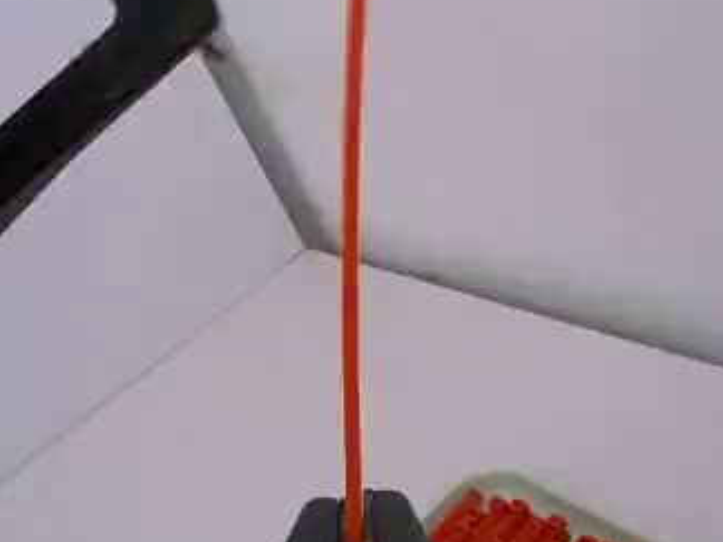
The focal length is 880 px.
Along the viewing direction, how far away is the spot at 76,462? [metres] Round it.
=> The spot at 76,462 sits about 0.74 m away.
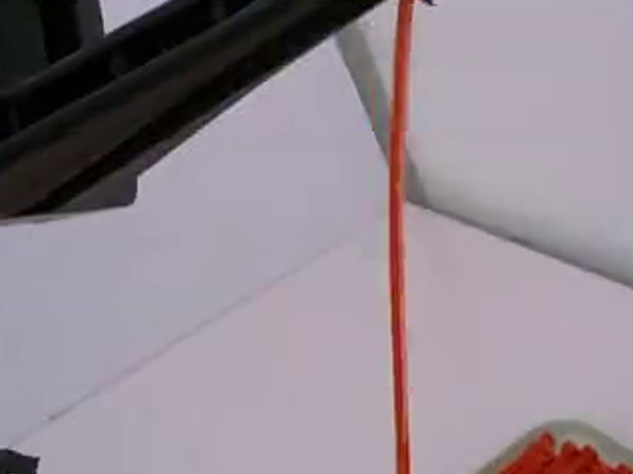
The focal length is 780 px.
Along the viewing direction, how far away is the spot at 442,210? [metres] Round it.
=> The spot at 442,210 sits about 0.88 m away.
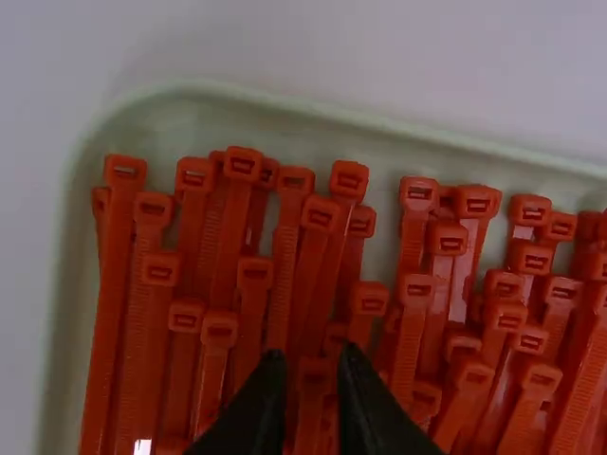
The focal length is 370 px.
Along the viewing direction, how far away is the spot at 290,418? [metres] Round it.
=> The spot at 290,418 sits about 0.10 m away.
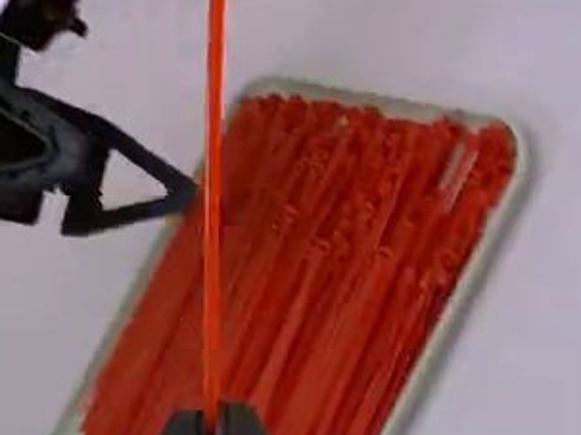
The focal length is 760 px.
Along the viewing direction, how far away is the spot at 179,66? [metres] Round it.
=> The spot at 179,66 sits about 0.69 m away.
